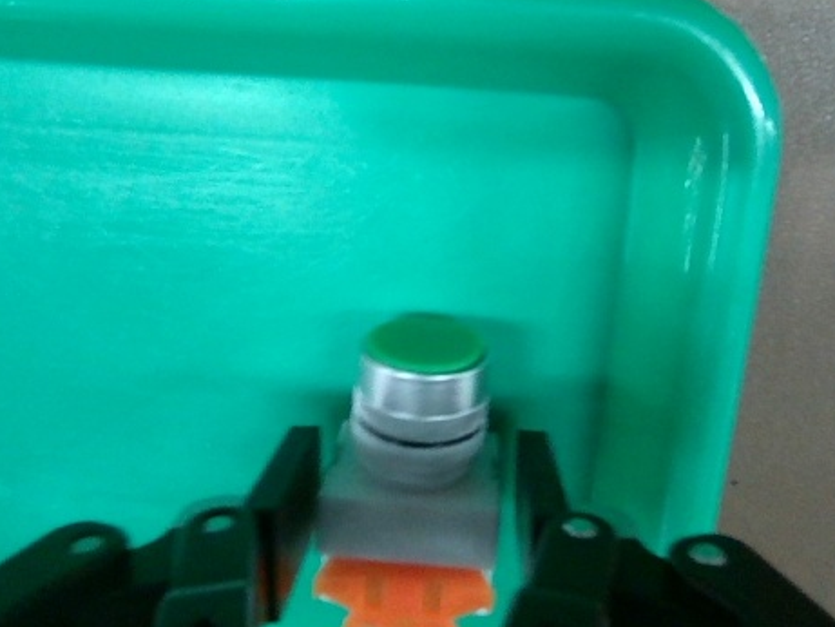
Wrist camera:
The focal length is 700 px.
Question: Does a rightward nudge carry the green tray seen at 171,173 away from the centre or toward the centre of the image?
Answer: toward the centre

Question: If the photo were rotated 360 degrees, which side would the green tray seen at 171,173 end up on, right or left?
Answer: left

